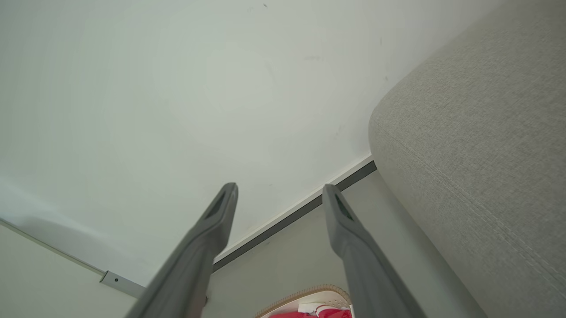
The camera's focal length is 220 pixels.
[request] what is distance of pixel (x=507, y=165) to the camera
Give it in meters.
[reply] 0.182
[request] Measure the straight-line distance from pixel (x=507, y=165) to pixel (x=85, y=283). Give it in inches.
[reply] 45.2
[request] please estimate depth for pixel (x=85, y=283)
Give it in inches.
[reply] 29.5
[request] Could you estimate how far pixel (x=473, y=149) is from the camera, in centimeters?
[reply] 21.3
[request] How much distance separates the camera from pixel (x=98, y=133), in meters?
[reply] 0.642
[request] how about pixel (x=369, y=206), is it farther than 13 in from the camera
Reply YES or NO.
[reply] YES.
